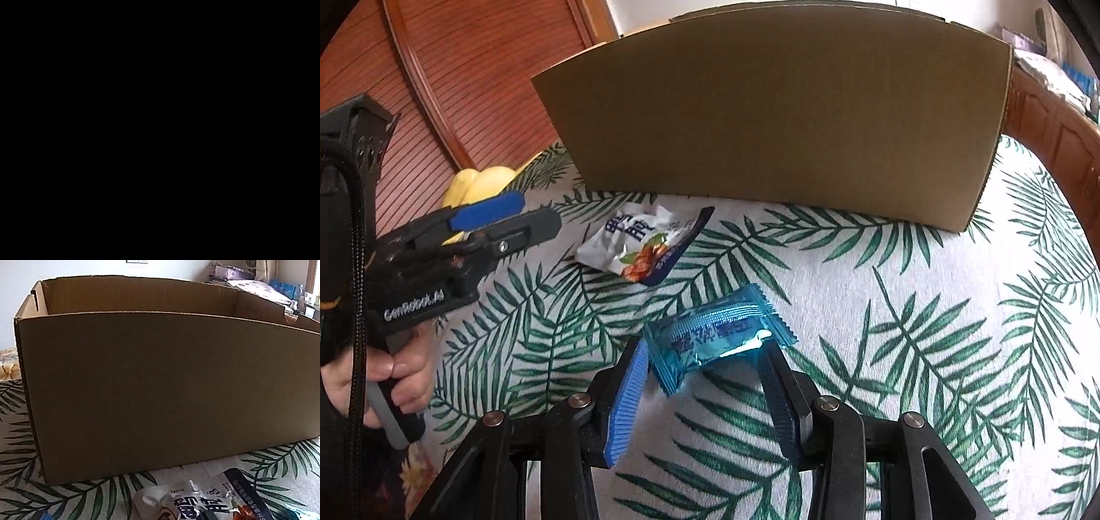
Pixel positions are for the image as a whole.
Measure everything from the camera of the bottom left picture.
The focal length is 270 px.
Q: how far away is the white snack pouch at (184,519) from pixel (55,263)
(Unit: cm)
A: 189.2
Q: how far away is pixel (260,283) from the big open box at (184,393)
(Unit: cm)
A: 192.8
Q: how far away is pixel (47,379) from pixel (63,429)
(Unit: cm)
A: 3.6
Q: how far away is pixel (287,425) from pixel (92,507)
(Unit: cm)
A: 18.8
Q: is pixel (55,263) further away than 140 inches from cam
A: No
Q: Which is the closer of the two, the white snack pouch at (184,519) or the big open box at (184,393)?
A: white snack pouch
